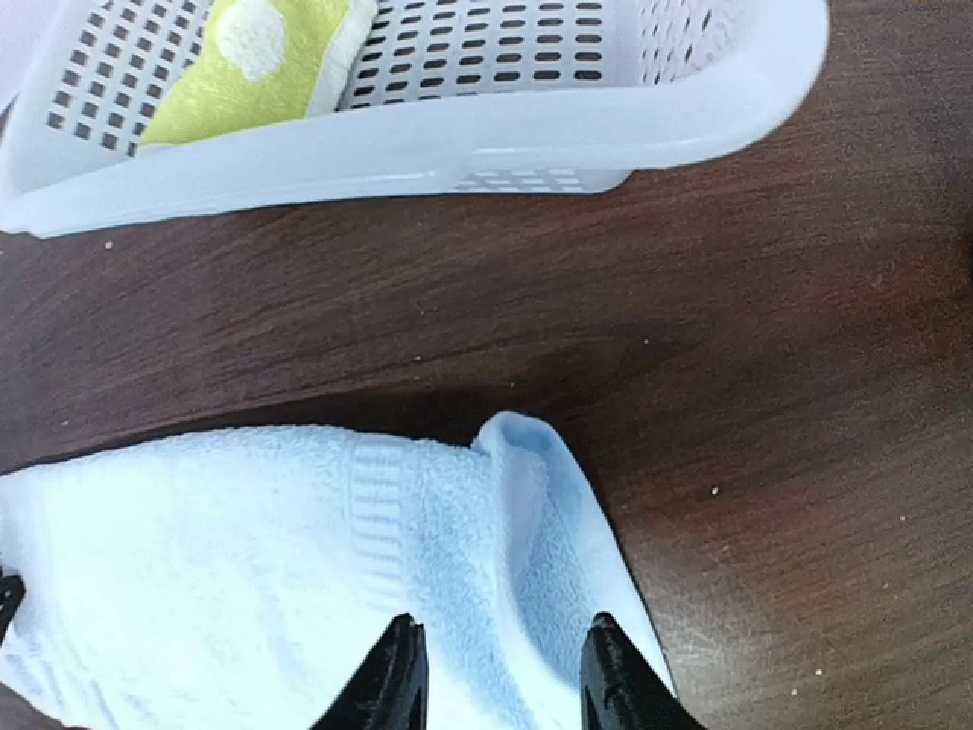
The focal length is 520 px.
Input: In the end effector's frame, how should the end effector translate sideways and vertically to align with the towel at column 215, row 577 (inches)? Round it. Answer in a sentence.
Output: Move the gripper 5 inches to the left and 3 inches down.
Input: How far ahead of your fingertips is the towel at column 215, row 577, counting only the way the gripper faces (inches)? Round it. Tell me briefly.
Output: The towel at column 215, row 577: 3 inches.
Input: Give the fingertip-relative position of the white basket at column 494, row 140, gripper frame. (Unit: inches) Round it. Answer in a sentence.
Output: You'd move 0 inches to the left, 3 inches up and 1 inch forward.
